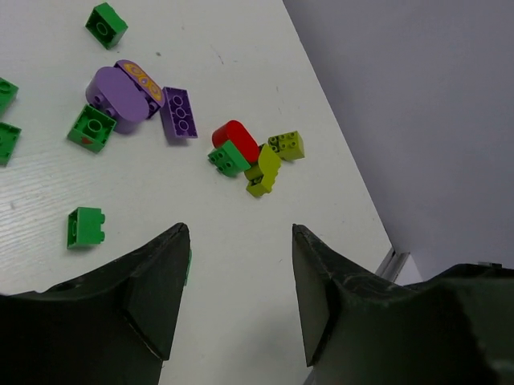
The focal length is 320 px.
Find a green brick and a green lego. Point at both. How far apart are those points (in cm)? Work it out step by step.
Green brick: pixel (86, 220), depth ≈ 26.7 cm
Green lego: pixel (91, 130), depth ≈ 29.9 cm
Difference in the image plane ≈ 8.4 cm
Depth difference = 29.9 - 26.7 = 3.2 cm
Straight-line distance = √(difference in the image plane² + depth difference²) = √(8.4² + 3.2²) = 9.0 cm
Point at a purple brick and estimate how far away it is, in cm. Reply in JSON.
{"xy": [111, 92], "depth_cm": 31.2}
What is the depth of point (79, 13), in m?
0.34
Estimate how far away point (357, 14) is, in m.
0.65
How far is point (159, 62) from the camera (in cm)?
40.2
